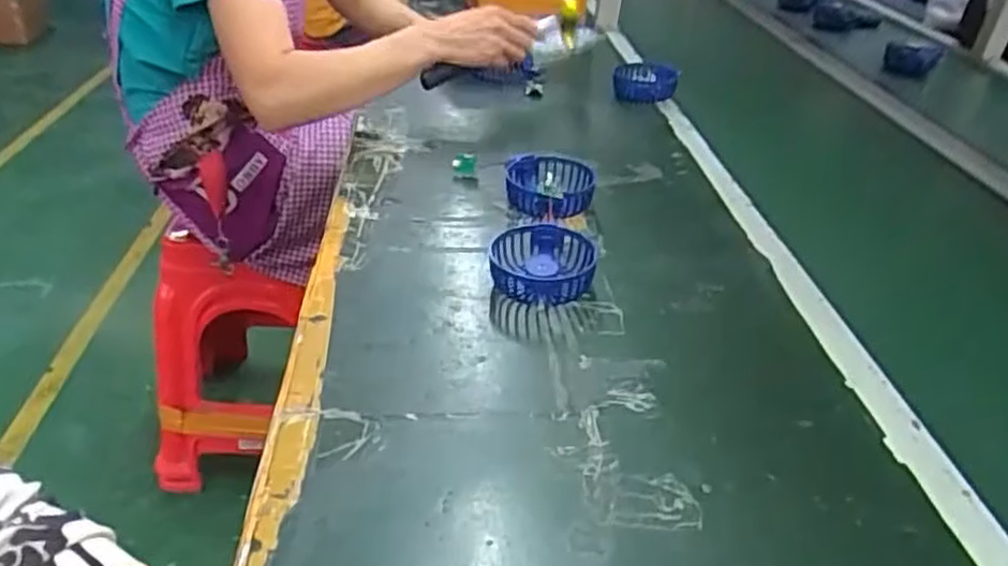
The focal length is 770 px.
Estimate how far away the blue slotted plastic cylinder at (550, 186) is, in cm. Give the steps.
Opposite edges: (504, 186), (595, 186)
Actual span ≈ 9.2 cm
Span in pixels = 595 - 504 = 91 px
Distance from the camera = focal length × actual span / span in pixels = 770 × 9.2 / 91 = 77.8 cm
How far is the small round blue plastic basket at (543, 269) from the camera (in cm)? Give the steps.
Opposite edges: (488, 260), (597, 260)
Actual span ≈ 9.3 cm
Span in pixels = 597 - 488 = 109 px
Distance from the camera = focal length × actual span / span in pixels = 770 × 9.3 / 109 = 65.7 cm
